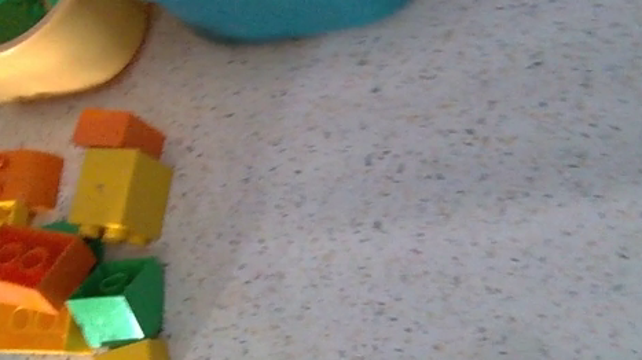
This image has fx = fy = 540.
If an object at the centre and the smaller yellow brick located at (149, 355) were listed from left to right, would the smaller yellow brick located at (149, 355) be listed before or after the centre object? Before
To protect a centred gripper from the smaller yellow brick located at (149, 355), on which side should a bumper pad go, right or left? Left
